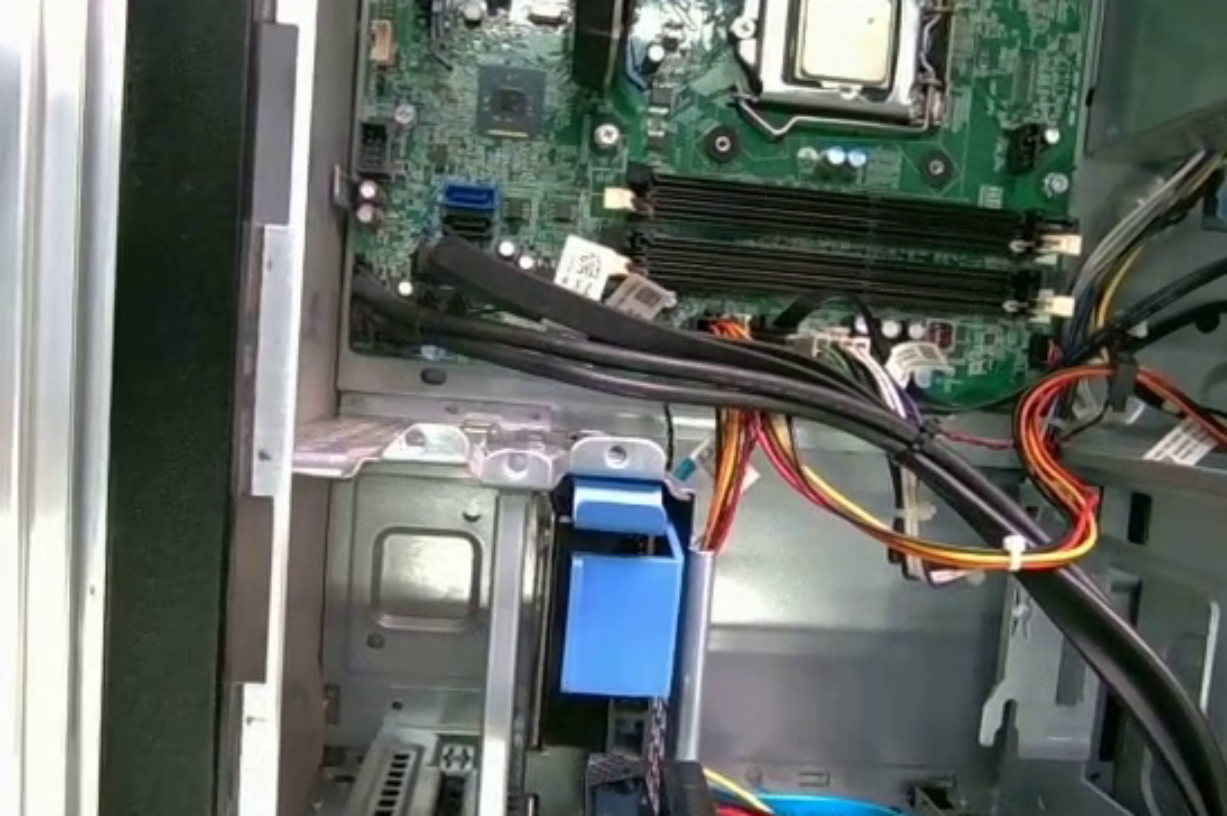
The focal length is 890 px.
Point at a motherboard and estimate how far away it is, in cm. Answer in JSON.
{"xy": [799, 102], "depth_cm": 29.5}
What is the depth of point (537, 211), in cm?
29.5
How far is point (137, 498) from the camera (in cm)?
13.9
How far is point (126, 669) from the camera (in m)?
0.141
